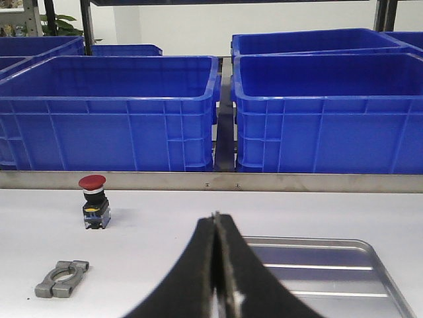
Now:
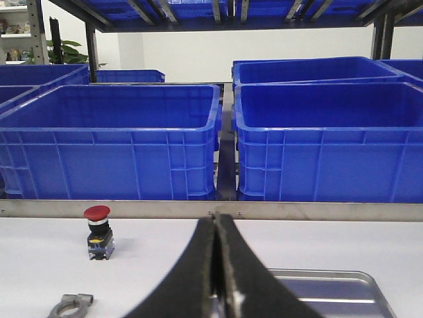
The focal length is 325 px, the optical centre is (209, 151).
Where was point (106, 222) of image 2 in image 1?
[101, 191]
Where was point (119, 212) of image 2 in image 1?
[116, 184]
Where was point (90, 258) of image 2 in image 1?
[86, 227]
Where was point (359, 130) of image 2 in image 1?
[361, 99]
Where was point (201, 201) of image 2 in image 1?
[199, 173]
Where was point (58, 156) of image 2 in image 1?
[52, 126]
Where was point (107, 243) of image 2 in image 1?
[103, 212]
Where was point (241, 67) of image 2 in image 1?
[240, 39]
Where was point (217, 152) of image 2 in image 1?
[215, 126]
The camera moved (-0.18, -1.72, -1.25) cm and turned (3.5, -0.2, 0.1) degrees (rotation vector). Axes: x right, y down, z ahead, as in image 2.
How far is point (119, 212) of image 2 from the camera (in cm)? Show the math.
In image 1: (116, 184)
Lens distortion: small
Without the rotation = (116, 184) rotated by (-3.5, 0.2, -0.1) degrees = (117, 204)
Shift in y = 204 - 212 = -8 px, too small to triangulate
Estimated depth: about 63.0 cm
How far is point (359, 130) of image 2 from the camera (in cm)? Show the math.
In image 1: (361, 99)
Lens distortion: small
Without the rotation = (361, 99) rotated by (-3.5, 0.2, -0.1) degrees = (361, 119)
Shift in y = 119 - 130 = -11 px
Pixels from centre = 119 - 151 = -32 px
Depth = (focal length * move down - pixels from centre * move ahead) / shift = (325 * (-1.72) - (-32) * (-1.25)) / (-11) = (-559 - 40) / (-11) = -599 / (-11) = 54.5 cm
